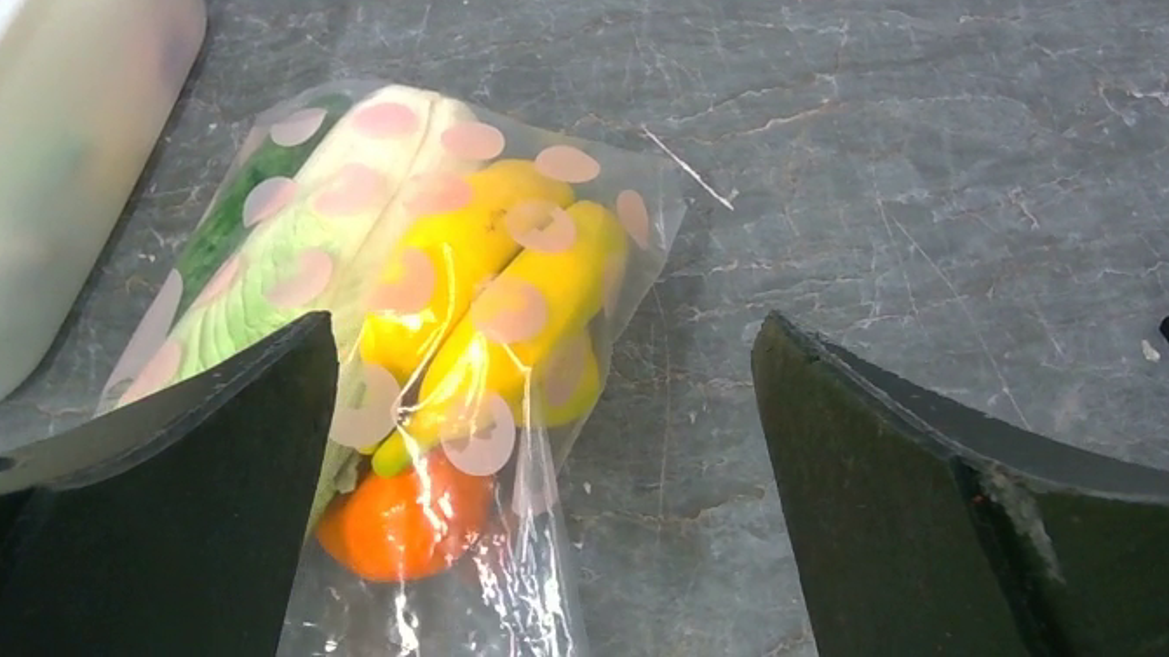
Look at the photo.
- If you stood opposite the camera facing the lens, which side is the cucumber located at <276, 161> on, right or left?
- right
- If this photo were rotated 360 degrees, which side would the cucumber be on, right or left?
- left
- Which has less clearance from the photo's top edge, the cucumber or the orange pepper located at <399, 527>?
- the cucumber
